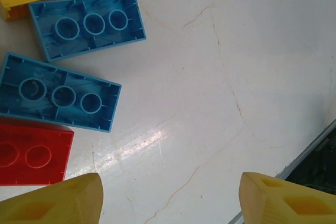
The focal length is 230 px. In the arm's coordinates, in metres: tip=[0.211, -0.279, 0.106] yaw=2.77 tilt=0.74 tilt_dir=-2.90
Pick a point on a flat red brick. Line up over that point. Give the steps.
Flat red brick: at (22, 154)
Spot straight below the gripper: (96, 143)
Gap right in the picture ≈ -0.047 m
Gap up in the picture ≈ 0.004 m
Picture right, in the arm's axes = (cos(yaw), sin(yaw)) = (cos(2.77), sin(2.77)) = (-0.932, 0.363)
Picture up, in the arm's axes = (-sin(yaw), cos(yaw)) = (-0.363, -0.932)
Move = gap right · picture right + gap up · picture up = -0.047 · (-0.932, 0.363) + 0.004 · (-0.363, -0.932) = (0.042, -0.021) m
Target = tip + move = (0.211, -0.279) + (0.042, -0.021) = (0.253, -0.300) m
Length of the move = √(0.042² + (-0.021)²) = 0.047 m
Lined up before the move (within 0.02 m)? 0.047 ≥ 0.02, so no
